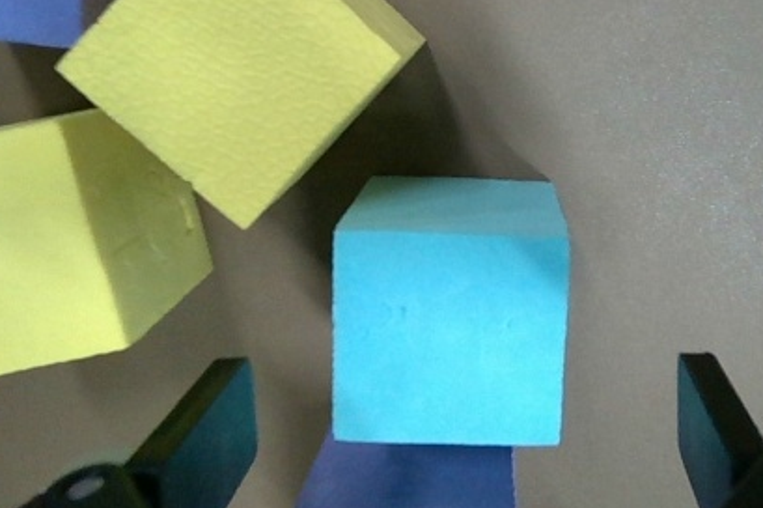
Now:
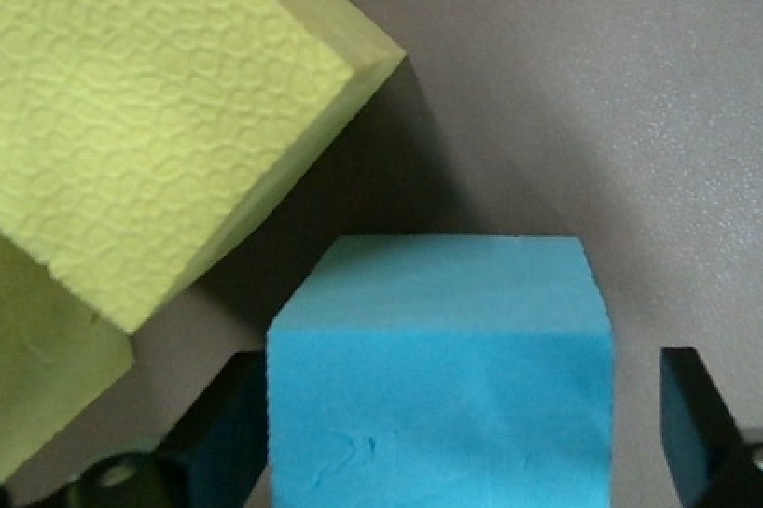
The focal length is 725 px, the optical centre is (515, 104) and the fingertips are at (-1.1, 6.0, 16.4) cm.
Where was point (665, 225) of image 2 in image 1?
[617, 174]
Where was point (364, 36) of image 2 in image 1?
[401, 29]
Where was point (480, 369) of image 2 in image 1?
[480, 261]
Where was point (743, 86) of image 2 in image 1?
[679, 72]
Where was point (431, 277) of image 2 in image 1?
[442, 203]
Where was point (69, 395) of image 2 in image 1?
[176, 284]
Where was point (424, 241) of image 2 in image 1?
[436, 181]
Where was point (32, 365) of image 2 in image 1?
[155, 259]
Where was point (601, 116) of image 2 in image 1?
[572, 91]
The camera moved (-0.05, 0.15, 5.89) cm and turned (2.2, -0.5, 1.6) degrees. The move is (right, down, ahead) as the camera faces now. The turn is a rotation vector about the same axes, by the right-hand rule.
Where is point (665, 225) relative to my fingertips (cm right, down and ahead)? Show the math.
Same point in image 1: (617, 174)
Lens distortion: small
Without the rotation = (617, 174) rotated by (-2.2, 0.5, -1.6) degrees = (626, 199)
Shift in x = 626 - 665 = -39 px
Pixels from centre = 626 - 515 = 111 px
Depth = (focal length * move right - pixels from centre * move ahead) / shift = (725 * (-0.05) - 111 * 5.89) / (-39) = (-36.25 - 653.79) / (-39) = -690.04 / (-39) = 17.7 cm
Right of the camera = (x - centre x) * depth / focal length = (665 - 515) * 17.7 / 725 = 3.7 cm
Down from the camera = (y - centre y) * depth / focal length = (225 - 104) * 17.7 / 725 = 3.0 cm
Offset = (right, down, depth) - fingertips = (3.7, 3.0, 17.7) - (-1.1, 6.0, 16.4) = (4.8, -3.0, 1.3) cm
Between the fingers? no
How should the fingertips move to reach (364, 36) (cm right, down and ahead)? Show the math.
Same point in image 1: (401, 29)
Lens distortion: small
Without the rotation = (401, 29) rotated by (-2.2, 0.5, -1.6) degrees = (406, 60)
Shift in x = 406 - 364 = 42 px
Pixels from centre = 406 - 515 = -109 px
Depth = (focal length * move right - pixels from centre * move ahead) / shift = (725 * (-0.05) - (-109) * 5.89) / 42 = (-36.25 - (-642.01)) / 42 = 605.76 / 42 = 14.4 cm
Right of the camera = (x - centre x) * depth / focal length = (364 - 515) * 14.4 / 725 = -3.0 cm
Down from the camera = (y - centre y) * depth / focal length = (36 - 104) * 14.4 / 725 = -1.4 cm
Offset = (right, down, depth) - fingertips = (-3.0, -1.4, 14.4) - (-1.1, 6.0, 16.4) = (-1.9, -7.4, -2.0) cm
Between the fingers? no
